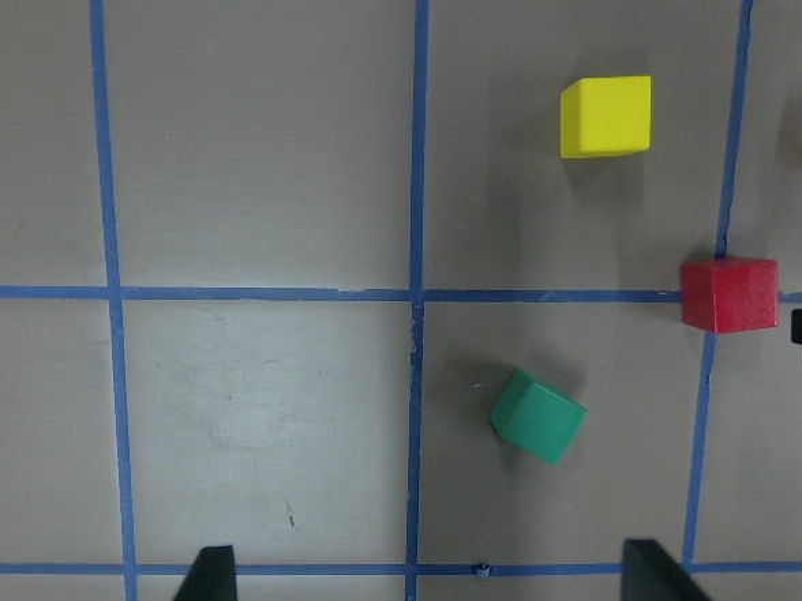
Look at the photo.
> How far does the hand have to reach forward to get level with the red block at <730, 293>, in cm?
31
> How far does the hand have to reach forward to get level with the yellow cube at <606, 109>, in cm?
30
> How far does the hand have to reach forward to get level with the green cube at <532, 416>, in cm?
31
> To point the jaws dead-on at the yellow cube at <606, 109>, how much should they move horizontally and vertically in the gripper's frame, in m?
right by 0.14, up by 0.18
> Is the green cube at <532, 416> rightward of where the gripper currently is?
Yes.
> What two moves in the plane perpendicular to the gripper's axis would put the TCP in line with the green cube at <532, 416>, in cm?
right by 10, down by 4
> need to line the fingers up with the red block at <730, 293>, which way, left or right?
right
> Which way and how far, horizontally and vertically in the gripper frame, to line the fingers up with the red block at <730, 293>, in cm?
right by 24, up by 5
